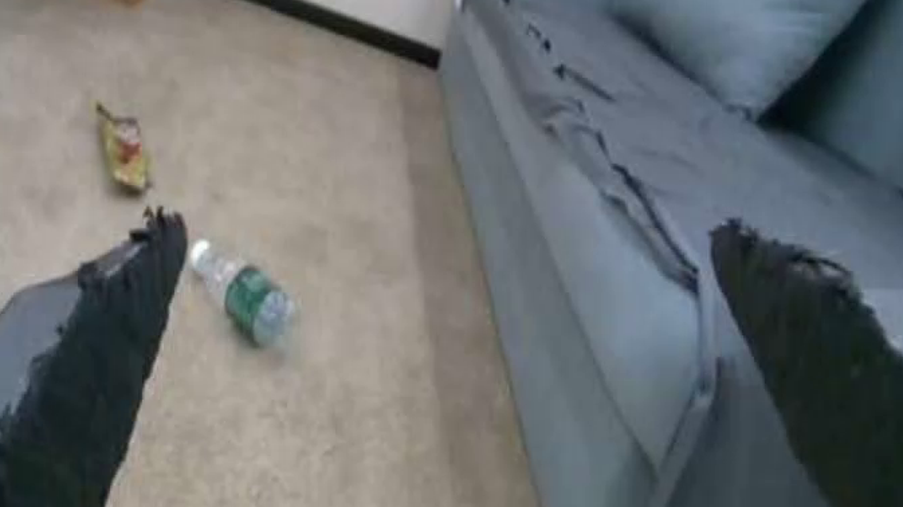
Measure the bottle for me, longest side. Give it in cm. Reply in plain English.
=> Based on the photo, the length of the bottle is estimated at 16.0 centimetres.
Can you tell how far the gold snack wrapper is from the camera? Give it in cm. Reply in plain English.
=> Measured from the camera, the gold snack wrapper is 108.7 centimetres away.
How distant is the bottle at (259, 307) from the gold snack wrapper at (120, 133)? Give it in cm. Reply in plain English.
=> In the real scene, the gold snack wrapper at (120, 133) and the bottle at (259, 307) are separated by 44.7 centimetres, point to point.
